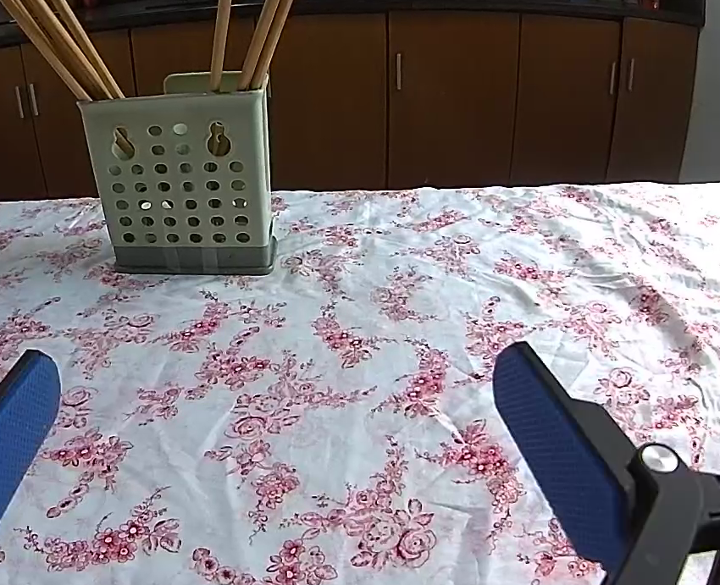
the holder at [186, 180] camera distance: 0.347 m.
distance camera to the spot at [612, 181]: 1.697 m.
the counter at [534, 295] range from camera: 0.379 m.
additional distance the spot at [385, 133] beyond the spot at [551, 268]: 1.115 m.
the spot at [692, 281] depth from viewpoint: 0.386 m.
